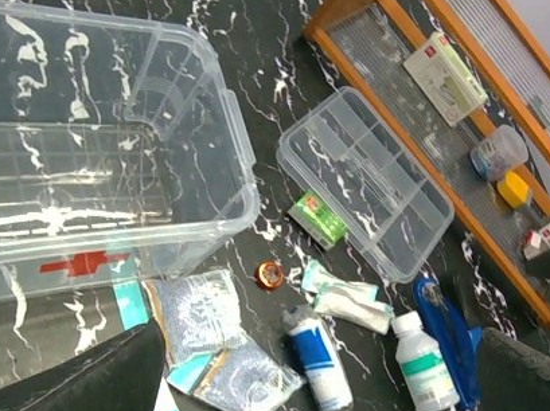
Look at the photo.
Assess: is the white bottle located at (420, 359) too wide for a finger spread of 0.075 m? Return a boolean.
False
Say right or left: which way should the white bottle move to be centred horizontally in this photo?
Left
